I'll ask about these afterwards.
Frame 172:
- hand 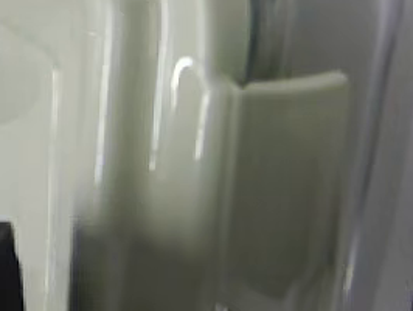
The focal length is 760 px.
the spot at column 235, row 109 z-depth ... 100 mm.
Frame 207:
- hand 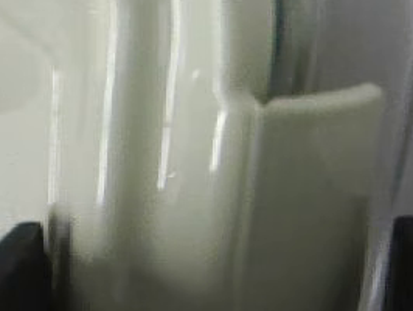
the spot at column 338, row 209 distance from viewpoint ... 100 mm.
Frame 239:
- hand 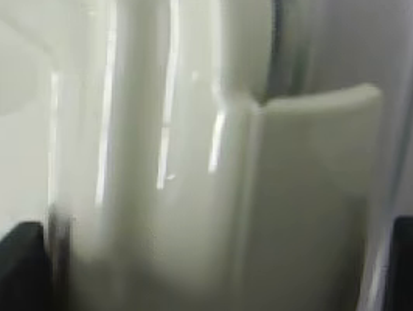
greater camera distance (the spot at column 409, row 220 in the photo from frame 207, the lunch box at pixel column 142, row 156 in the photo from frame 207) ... The spot at column 409, row 220 in the photo from frame 207.
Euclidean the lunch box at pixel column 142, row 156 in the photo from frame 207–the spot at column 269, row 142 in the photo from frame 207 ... 18 mm.
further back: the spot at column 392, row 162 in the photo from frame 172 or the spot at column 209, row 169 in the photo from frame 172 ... The spot at column 392, row 162 in the photo from frame 172.
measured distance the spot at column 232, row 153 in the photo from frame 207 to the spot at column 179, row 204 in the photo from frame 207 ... 11 mm.
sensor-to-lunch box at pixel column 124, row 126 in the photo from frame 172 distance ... 109 mm.
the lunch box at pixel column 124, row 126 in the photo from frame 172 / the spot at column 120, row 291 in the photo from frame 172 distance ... 26 mm.
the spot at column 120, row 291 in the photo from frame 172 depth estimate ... 118 mm.
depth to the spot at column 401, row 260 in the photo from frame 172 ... 158 mm.
